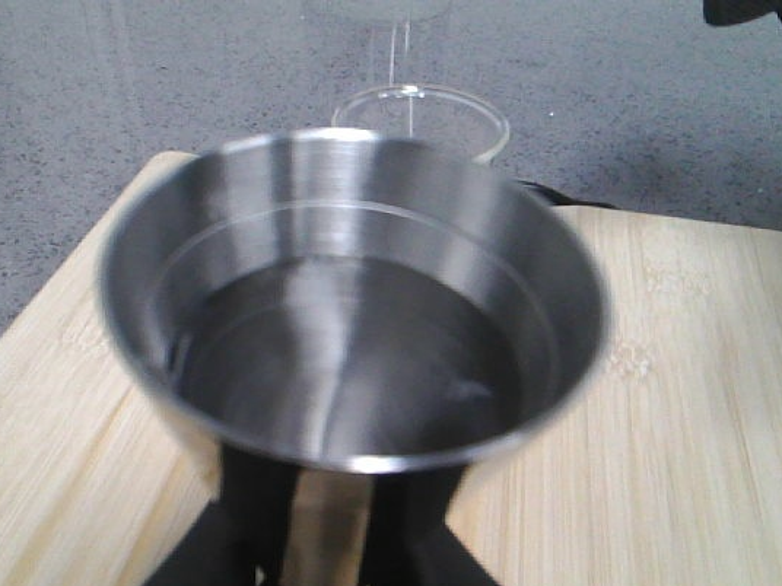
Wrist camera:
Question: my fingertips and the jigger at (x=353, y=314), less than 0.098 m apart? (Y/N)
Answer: Y

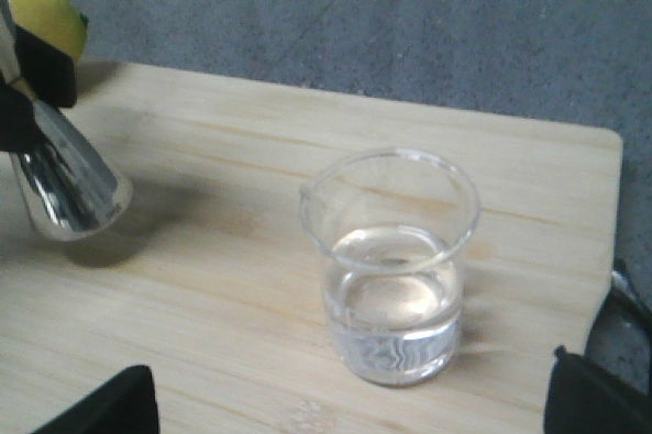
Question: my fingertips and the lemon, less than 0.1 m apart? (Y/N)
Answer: N

